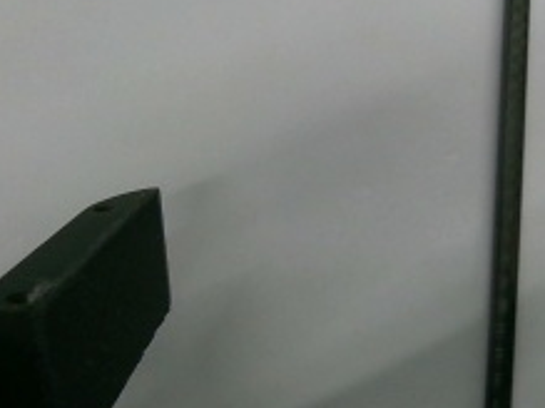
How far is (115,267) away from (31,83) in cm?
7.9

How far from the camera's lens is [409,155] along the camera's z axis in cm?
12.6

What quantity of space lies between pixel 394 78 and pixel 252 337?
0.07 meters

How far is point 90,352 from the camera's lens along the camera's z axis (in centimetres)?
7.3

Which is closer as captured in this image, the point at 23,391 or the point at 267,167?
the point at 23,391

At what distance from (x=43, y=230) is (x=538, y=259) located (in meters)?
0.11

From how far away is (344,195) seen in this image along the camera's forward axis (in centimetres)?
12.4

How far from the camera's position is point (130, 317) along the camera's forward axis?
8.2 centimetres

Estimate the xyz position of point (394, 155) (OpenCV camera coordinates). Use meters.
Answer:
(0.029, -0.012, 0.126)

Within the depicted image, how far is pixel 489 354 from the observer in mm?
113

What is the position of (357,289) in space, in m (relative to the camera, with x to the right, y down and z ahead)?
(0.019, 0.019, 0.119)

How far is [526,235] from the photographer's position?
118mm

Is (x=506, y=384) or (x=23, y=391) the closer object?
(x=23, y=391)

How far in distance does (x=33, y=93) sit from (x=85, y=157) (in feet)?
0.07

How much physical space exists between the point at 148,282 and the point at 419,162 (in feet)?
0.23

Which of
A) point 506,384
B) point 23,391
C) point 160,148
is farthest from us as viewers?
point 160,148

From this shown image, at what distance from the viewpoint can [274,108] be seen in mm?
131

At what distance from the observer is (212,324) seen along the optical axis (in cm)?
12.0

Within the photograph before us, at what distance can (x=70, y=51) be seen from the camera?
139 millimetres

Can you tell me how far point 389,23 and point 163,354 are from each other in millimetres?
96

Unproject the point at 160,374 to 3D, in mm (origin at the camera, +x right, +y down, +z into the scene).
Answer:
(-23, 35, 118)

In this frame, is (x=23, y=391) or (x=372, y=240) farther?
(x=372, y=240)

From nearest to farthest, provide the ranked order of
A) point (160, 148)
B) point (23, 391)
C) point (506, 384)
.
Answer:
point (23, 391)
point (506, 384)
point (160, 148)
